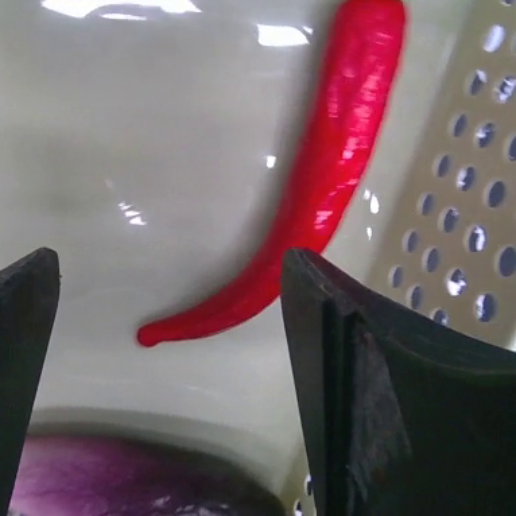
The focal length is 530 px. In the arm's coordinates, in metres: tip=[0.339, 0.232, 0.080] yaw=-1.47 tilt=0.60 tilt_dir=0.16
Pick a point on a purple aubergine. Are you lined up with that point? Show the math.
Purple aubergine: pixel (70, 476)
Where the gripper would land, going straight down: (179, 196)
Offset right in the image ≈ -0.044 m
Offset up in the image ≈ -0.116 m
Image right, in the arm's axes = (cos(yaw), sin(yaw)) = (cos(-1.47), sin(-1.47)) = (0.101, -0.995)
Image up, in the arm's axes = (-sin(yaw), cos(yaw)) = (0.995, 0.101)
Move = offset right × image right + offset up × image up = -0.044 × (0.101, -0.995) + (-0.116) × (0.995, 0.101) = (-0.120, 0.032) m
Goal = tip + move = (0.339, 0.232) + (-0.120, 0.032) = (0.219, 0.264) m
Length of the move = √((-0.120)² + 0.032²) = 0.124 m
Lined up (within 0.02 m)? 0.124 ≥ 0.02, so no
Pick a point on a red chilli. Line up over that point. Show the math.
Red chilli: pixel (367, 31)
Where the gripper would land, going straight down: (179, 196)
Offset right in the image ≈ 0.063 m
Offset up in the image ≈ 0.063 m
Image right, in the arm's axes = (cos(yaw), sin(yaw)) = (cos(-1.47), sin(-1.47)) = (0.101, -0.995)
Image up, in the arm's axes = (-sin(yaw), cos(yaw)) = (0.995, 0.101)
Move = offset right × image right + offset up × image up = 0.063 × (0.101, -0.995) + 0.063 × (0.995, 0.101) = (0.069, -0.056) m
Goal = tip + move = (0.339, 0.232) + (0.069, -0.056) = (0.408, 0.176) m
Length of the move = √(0.069² + (-0.056)²) = 0.089 m
Lined up to begin with (within 0.02 m)? 0.089 ≥ 0.02, so no
